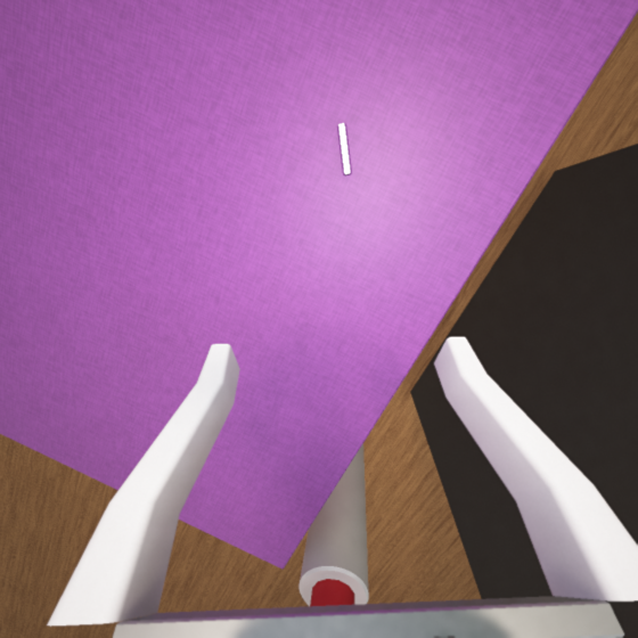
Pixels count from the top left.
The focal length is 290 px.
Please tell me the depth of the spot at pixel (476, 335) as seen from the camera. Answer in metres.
approx. 0.904 metres
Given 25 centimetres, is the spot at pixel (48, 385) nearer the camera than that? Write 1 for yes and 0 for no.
0
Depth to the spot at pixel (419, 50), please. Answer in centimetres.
approx. 22.9 centimetres
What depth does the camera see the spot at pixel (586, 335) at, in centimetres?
approx. 54.8 centimetres
